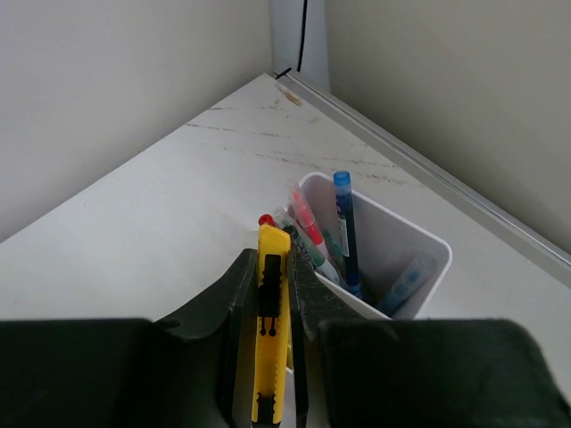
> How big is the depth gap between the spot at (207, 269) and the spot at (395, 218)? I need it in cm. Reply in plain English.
Something like 12.1 cm.
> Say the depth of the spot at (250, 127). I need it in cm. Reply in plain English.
The depth is 40.2 cm.
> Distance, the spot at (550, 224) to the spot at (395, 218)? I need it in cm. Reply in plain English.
Approximately 27.6 cm.
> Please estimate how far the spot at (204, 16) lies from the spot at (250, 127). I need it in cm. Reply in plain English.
Estimated: 12.2 cm.
